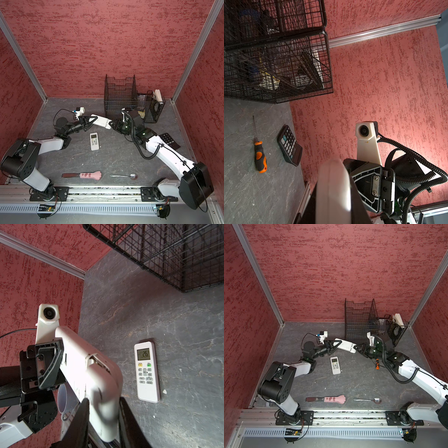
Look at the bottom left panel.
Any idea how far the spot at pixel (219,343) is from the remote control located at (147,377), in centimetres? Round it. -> My estimate is 15 cm.
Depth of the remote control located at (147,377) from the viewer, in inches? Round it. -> It's 12 in away.
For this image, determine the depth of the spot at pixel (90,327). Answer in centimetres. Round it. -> The camera is 59 cm from the spot at pixel (90,327).
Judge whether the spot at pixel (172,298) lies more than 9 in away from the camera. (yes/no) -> yes
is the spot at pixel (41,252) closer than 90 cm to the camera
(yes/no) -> yes
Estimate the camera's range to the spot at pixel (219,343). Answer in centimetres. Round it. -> The spot at pixel (219,343) sits about 24 cm away.
